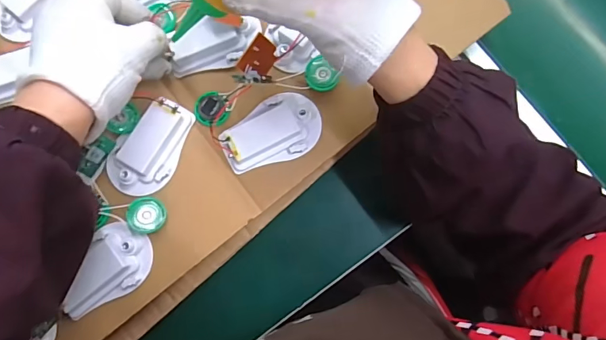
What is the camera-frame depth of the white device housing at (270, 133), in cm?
33.2
